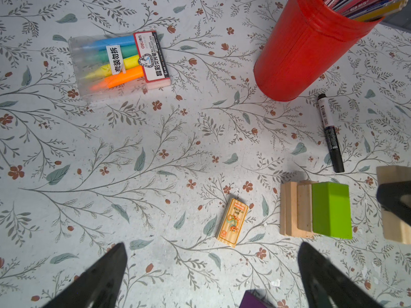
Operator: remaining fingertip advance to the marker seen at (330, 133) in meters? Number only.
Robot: 0.241
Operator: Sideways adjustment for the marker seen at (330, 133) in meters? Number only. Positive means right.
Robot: 0.226
